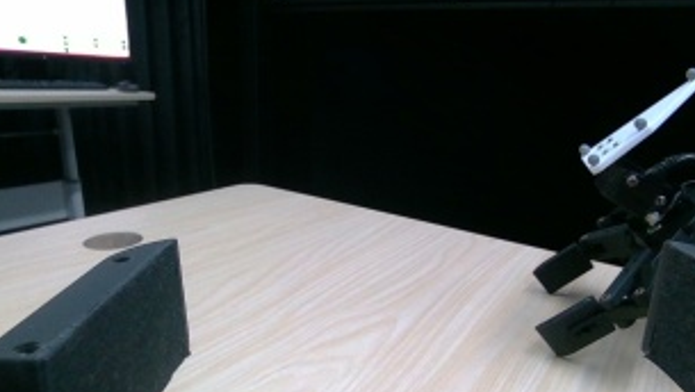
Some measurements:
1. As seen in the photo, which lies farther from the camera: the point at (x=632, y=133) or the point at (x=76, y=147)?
point at (x=76, y=147)
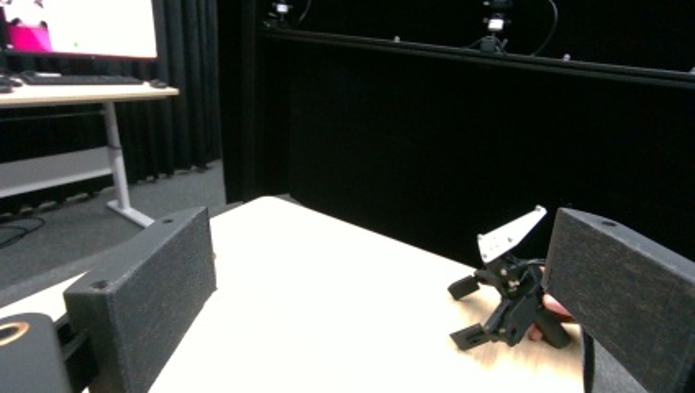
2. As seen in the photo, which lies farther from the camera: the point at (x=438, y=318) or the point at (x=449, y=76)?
point at (x=449, y=76)
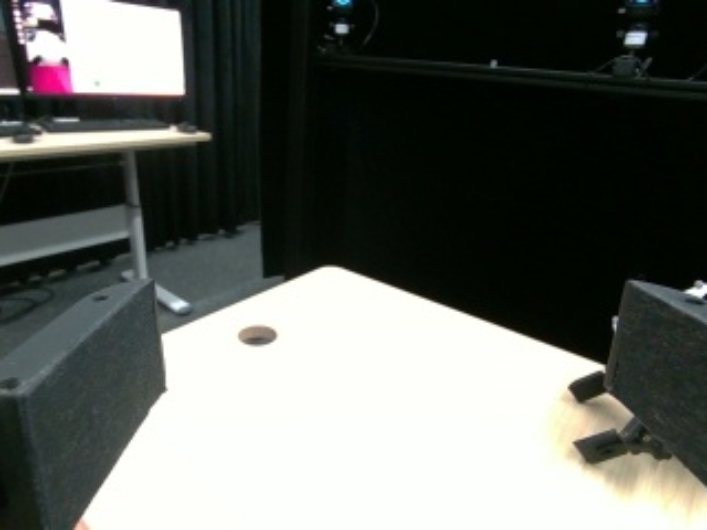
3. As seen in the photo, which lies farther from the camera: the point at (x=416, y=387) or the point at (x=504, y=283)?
point at (x=504, y=283)
